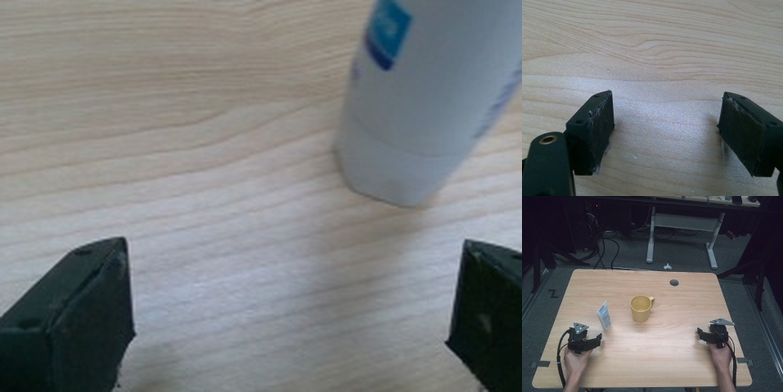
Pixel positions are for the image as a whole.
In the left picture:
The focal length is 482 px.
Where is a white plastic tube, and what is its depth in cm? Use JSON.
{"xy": [443, 85], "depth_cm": 9.9}
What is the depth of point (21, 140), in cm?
14.5
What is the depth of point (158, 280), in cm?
12.5
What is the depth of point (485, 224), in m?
0.139
